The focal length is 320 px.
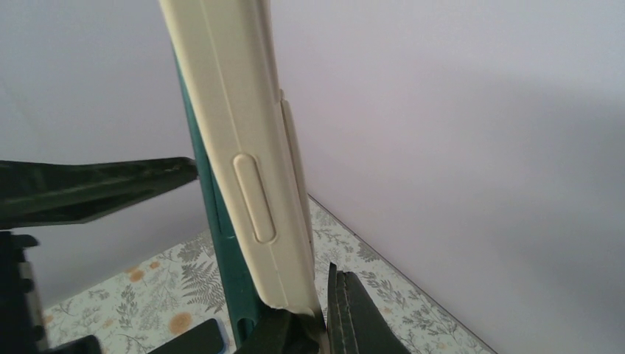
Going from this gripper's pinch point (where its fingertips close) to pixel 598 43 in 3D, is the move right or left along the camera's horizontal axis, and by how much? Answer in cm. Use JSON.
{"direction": "right", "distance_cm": 21.2}

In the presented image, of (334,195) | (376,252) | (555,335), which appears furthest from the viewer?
(334,195)

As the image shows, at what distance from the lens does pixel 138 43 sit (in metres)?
0.57

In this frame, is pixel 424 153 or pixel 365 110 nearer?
pixel 424 153

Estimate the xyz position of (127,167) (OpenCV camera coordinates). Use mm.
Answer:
(-58, -4, 98)

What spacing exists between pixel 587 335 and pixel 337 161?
0.44 metres

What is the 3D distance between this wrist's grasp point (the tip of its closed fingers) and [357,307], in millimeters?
28

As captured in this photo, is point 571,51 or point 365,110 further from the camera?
point 365,110

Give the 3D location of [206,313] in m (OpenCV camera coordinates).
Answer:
(-0.196, 0.245, 0.577)

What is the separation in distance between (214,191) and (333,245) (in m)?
0.64

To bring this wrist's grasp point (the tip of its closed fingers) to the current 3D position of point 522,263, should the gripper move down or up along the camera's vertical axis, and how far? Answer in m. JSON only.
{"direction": "down", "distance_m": 0.065}

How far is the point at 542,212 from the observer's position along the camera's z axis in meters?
0.32

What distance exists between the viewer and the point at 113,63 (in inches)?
22.00

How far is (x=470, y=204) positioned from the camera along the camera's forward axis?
40.0cm

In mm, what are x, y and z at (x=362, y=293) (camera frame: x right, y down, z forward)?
(12, 28, 77)

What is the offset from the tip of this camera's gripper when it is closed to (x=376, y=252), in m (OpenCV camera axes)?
(0.126, 0.116, 0.556)

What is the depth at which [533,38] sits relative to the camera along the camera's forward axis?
269mm

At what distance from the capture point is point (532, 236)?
345 millimetres

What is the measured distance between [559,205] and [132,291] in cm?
72.1

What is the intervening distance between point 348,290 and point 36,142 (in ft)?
2.26

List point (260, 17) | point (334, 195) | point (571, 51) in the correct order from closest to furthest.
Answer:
point (260, 17), point (571, 51), point (334, 195)

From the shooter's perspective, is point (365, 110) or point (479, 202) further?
point (365, 110)

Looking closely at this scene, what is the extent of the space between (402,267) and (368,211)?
0.12 meters

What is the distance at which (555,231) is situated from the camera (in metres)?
0.32

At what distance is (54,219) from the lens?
118 mm

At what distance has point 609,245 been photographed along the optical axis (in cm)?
28.4

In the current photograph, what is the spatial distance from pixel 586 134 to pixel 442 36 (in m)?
0.17
